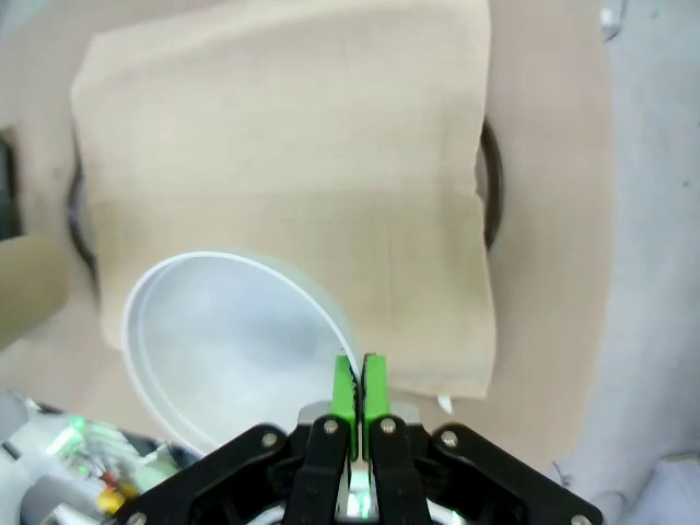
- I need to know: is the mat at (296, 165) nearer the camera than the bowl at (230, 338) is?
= No.
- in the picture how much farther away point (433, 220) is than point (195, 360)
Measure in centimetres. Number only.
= 13.4
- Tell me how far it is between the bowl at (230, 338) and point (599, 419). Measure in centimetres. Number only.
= 167.4
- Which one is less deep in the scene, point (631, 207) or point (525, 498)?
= point (525, 498)
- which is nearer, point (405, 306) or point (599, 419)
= point (405, 306)
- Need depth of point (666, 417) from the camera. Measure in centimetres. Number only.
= 127.0
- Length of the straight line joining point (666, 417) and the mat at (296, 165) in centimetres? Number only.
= 186.4
